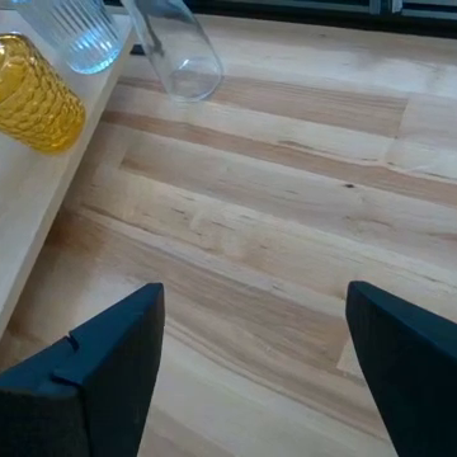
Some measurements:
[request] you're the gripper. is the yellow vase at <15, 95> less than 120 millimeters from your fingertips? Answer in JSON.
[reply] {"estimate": false}
